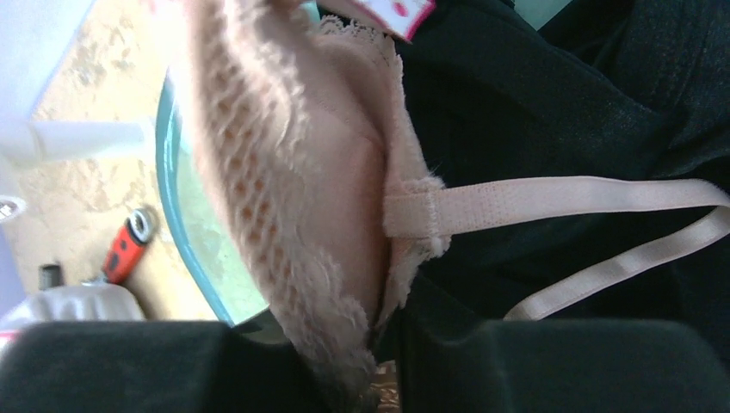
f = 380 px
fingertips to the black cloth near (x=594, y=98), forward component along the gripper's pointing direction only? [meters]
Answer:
0.025 m.
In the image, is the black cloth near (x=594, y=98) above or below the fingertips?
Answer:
Above.
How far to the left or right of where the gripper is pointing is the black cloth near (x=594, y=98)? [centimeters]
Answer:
7.6 cm to the right.
